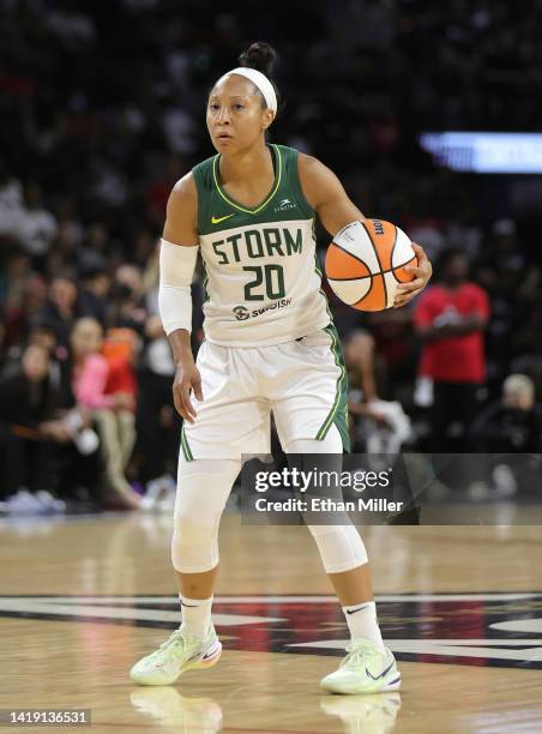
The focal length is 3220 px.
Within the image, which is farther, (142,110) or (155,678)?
(142,110)

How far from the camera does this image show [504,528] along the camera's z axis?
23.3 m

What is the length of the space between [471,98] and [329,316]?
29200 millimetres

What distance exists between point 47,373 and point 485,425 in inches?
171

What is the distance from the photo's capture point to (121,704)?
9.78m

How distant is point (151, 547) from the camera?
68.5ft

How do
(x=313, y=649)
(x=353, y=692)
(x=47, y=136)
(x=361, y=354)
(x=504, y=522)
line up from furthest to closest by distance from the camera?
(x=47, y=136), (x=361, y=354), (x=504, y=522), (x=313, y=649), (x=353, y=692)

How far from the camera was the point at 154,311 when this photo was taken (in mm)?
28906

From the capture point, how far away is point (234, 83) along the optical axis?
1068cm

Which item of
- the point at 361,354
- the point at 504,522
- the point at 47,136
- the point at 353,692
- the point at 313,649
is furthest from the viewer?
the point at 47,136

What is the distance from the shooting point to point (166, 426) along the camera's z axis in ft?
92.2

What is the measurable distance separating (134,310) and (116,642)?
16525 mm

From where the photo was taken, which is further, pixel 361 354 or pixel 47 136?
pixel 47 136

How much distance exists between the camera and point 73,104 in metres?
38.8

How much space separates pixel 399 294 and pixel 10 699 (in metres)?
1.90

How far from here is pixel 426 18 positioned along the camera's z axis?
4181cm

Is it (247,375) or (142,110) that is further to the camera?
(142,110)

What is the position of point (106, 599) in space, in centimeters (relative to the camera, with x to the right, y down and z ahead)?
(-79, 112, 1546)

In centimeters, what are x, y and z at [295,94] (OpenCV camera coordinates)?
(32, -352, 4150)

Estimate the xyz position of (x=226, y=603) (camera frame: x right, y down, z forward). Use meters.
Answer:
(-0.21, 1.10, 14.91)

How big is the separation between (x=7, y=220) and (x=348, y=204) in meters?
23.7

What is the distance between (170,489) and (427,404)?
3.07 meters

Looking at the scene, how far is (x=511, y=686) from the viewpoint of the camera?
1006 centimetres
